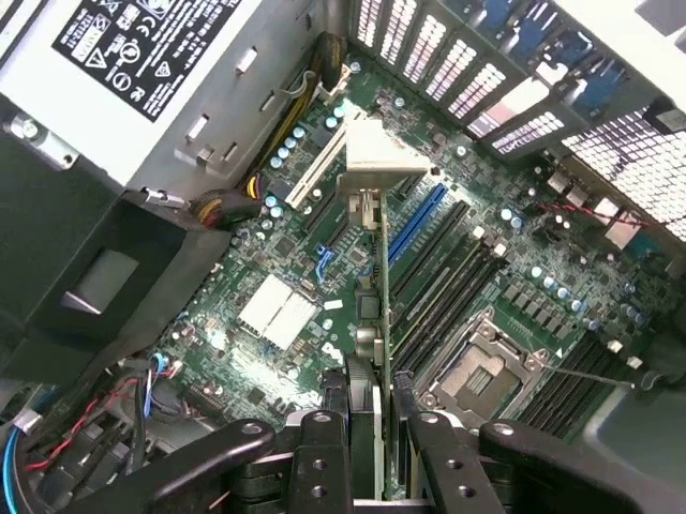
Question: camera to the CPU socket at (489,369) distance pls
(Unit: m) Roughly is fine.
Answer: roughly 0.32 metres

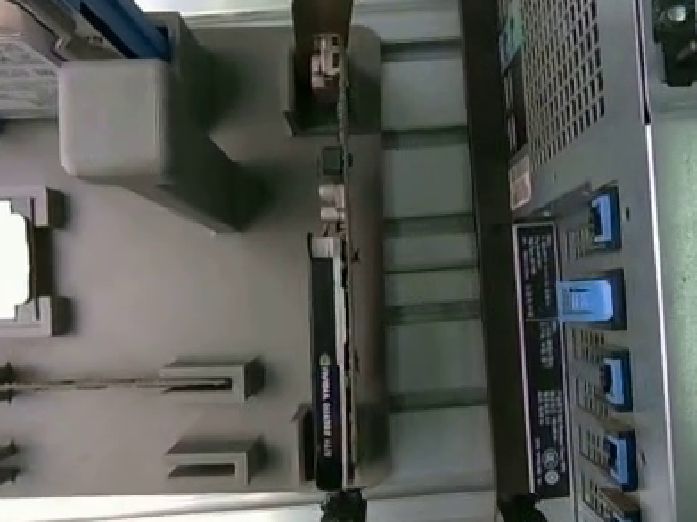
Question: camera to pixel (587,357) distance pls
(Unit: m) Roughly is fine.
Answer: roughly 0.27 metres

